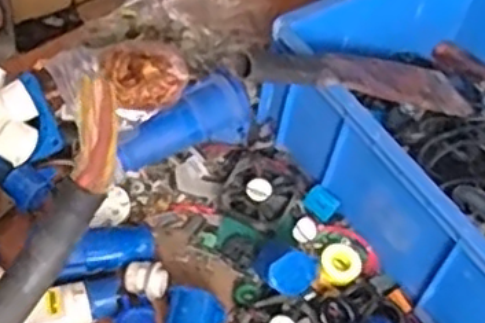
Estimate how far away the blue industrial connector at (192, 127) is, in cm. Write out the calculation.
Opposite edges: (118, 143), (251, 103)
Physical span ~ 17.4 cm
Apparent span = sqrt((251 - 118)**2 + (143 - 103)**2) = 139 px
Focal length ~ 810 px
Distance from the camera = focal length * physical span / apparent span = 810 * 17.4 / 139 = 101.4 cm
